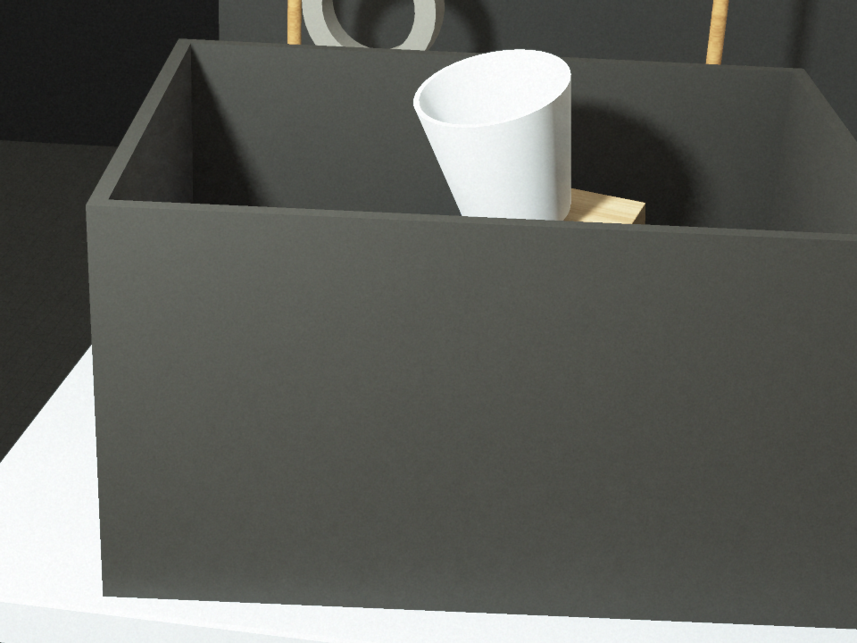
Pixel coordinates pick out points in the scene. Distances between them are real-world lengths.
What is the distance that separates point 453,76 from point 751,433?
280mm

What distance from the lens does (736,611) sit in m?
0.862

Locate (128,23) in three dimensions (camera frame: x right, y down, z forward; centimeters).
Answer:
(-77.1, -76.7, 421.1)

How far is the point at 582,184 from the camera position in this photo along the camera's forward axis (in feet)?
3.515

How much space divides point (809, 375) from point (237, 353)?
0.281 metres

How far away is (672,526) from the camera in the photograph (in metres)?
0.841

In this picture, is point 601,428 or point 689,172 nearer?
point 601,428

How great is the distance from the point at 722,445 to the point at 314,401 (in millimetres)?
206

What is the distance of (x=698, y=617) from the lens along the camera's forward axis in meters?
0.864

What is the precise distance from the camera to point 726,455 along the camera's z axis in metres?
0.823

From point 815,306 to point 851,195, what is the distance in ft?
0.405

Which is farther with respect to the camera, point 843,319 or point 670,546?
point 670,546

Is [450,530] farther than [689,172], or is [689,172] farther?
[689,172]

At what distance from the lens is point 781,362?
80.1 cm

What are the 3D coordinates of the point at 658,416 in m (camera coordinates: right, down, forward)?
(0.114, 0.047, 0.814)

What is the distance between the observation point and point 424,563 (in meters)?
0.851

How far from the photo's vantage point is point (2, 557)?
0.890 metres
